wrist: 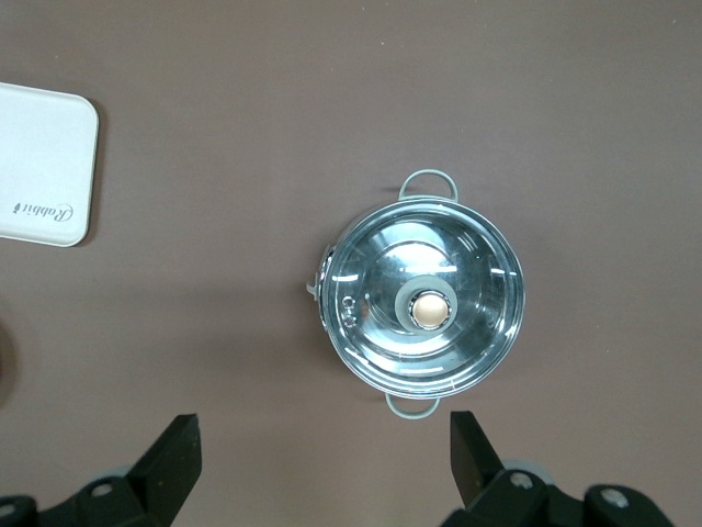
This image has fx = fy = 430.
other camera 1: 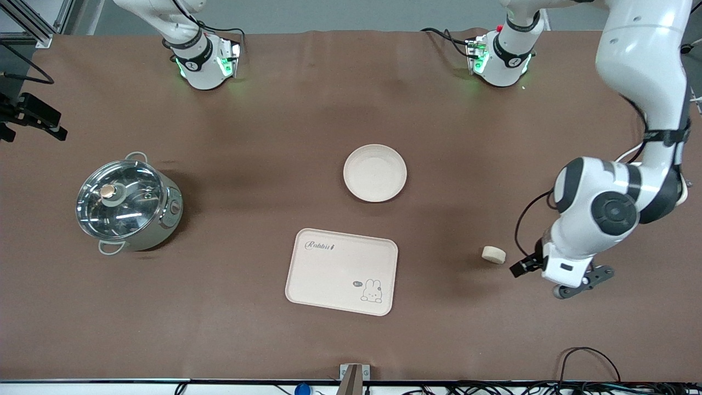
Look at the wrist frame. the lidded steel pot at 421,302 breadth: 242 mm.
